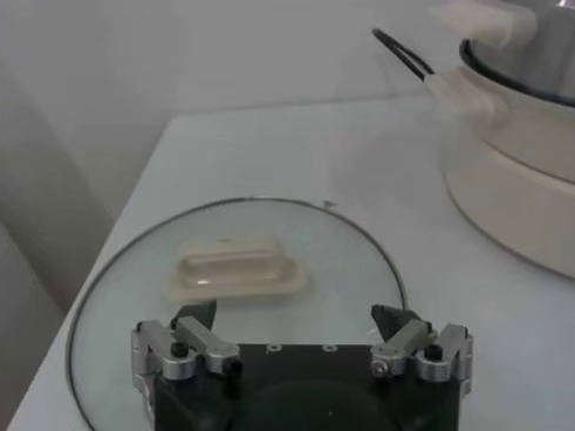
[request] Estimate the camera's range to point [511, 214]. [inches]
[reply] 13.7 in
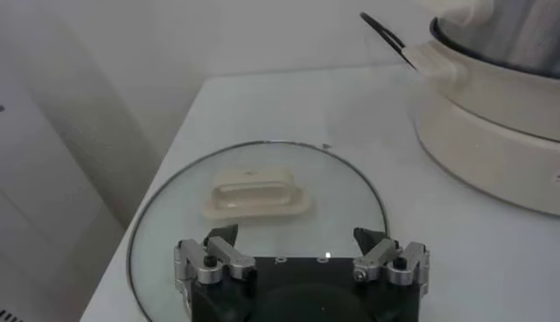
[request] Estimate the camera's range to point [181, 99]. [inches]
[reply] 26.5 in
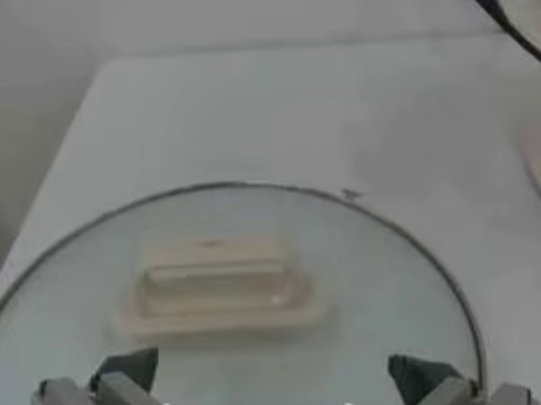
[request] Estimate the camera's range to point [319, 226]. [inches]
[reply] 15.8 in
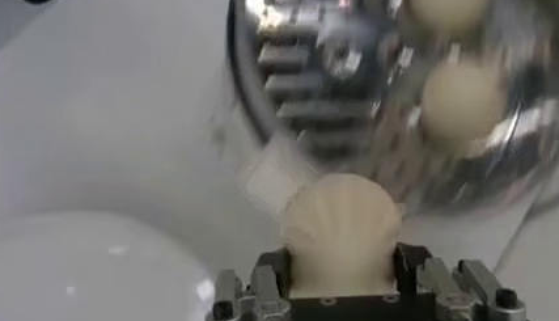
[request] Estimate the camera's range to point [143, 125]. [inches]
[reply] 18.9 in
